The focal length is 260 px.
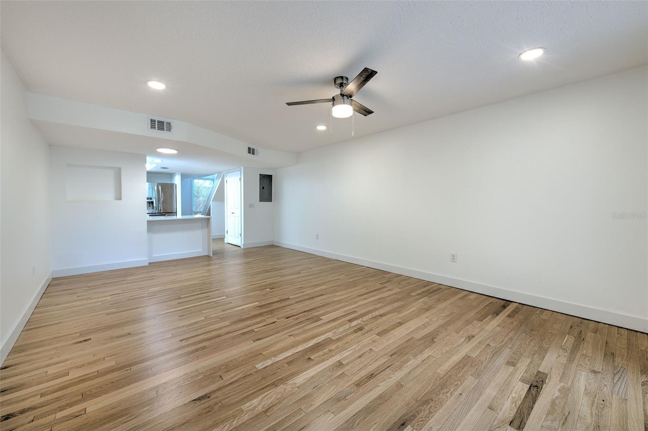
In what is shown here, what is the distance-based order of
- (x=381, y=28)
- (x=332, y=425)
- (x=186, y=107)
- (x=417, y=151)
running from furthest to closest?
(x=417, y=151) > (x=186, y=107) > (x=381, y=28) > (x=332, y=425)

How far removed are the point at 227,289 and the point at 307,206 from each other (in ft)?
10.5

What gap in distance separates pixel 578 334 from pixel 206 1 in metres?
4.15

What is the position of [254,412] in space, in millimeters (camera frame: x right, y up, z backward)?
(-414, -1170, -1524)

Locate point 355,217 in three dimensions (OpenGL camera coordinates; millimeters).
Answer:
(651, -34, -5328)

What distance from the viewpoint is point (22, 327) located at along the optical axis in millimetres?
2467

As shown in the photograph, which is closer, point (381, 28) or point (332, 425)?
point (332, 425)

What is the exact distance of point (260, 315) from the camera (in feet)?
9.32

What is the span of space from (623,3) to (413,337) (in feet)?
9.48

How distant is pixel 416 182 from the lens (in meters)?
4.27

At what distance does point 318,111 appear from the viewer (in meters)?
3.64

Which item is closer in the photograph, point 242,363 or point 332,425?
point 332,425

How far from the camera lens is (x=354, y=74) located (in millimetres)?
2617

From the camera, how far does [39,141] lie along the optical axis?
3.40m

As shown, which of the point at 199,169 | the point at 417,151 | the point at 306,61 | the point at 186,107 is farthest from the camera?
the point at 199,169

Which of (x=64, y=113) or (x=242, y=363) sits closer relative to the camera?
(x=242, y=363)

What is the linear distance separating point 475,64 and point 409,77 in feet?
1.96

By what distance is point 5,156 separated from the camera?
2.14 meters

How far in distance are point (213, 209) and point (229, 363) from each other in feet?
24.3

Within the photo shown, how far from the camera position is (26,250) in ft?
8.89

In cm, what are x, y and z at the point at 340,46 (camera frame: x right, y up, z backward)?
(14, 142, -216)

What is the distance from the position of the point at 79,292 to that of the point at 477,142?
5.86 m

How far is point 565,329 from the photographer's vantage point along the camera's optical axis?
2.55 m
